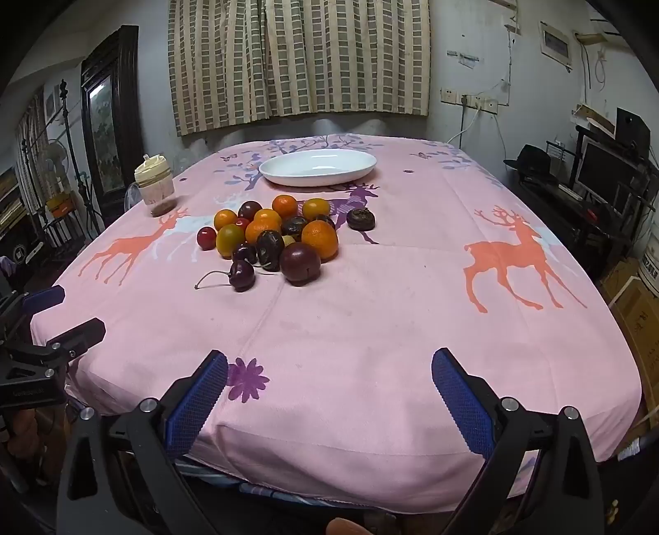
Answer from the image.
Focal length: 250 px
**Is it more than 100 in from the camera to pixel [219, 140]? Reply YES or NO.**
NO.

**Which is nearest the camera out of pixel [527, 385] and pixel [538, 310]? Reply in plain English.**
Between pixel [527, 385] and pixel [538, 310], the one that comes first in depth is pixel [527, 385].

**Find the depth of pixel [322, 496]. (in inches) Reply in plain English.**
From the viewpoint of this photo, pixel [322, 496] is 5.0 in away.

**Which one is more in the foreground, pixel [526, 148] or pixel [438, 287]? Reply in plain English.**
Of pixel [526, 148] and pixel [438, 287], nearest the camera position is pixel [438, 287].

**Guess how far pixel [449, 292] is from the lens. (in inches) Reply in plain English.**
The camera sees pixel [449, 292] at a depth of 9.1 in.

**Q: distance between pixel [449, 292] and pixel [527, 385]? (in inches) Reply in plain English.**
Between pixel [449, 292] and pixel [527, 385], the distance is 4.7 in.

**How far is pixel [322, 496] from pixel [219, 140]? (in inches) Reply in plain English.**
The 3D distance between pixel [322, 496] and pixel [219, 140] comes to 64.8 in.

